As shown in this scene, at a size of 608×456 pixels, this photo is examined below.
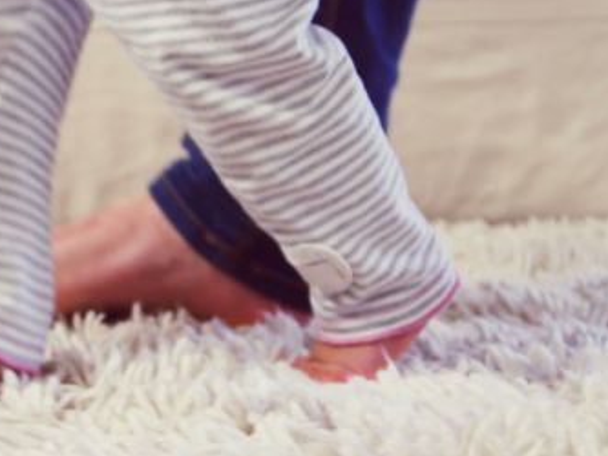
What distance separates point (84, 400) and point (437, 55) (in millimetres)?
683

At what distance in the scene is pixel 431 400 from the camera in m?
0.55

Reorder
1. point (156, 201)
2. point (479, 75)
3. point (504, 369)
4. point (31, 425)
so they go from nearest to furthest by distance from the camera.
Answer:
point (31, 425), point (504, 369), point (156, 201), point (479, 75)

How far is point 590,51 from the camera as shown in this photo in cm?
123

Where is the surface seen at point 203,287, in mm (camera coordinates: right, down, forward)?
(-61, 36, 775)

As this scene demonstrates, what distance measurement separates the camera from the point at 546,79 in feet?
4.00

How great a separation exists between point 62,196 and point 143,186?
0.24ft

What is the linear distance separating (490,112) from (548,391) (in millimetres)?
639

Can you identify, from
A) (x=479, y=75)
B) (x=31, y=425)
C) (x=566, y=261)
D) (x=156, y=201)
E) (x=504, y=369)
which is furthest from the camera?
(x=479, y=75)

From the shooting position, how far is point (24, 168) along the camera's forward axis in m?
0.63

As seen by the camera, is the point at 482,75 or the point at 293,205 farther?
the point at 482,75

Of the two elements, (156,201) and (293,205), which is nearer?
(293,205)

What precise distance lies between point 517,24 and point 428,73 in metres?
0.10

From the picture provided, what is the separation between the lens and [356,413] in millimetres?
526

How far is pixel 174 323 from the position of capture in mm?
740

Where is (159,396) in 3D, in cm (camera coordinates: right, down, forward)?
(-7, 8, 58)

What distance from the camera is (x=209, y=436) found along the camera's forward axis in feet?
1.67

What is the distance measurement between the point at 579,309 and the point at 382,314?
19cm

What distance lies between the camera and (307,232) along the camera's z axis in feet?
2.05

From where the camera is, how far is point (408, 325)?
0.66m

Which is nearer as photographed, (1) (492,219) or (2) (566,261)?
(2) (566,261)

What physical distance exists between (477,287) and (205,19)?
38cm

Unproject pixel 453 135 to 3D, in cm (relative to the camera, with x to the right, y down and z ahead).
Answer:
(14, -9, 121)
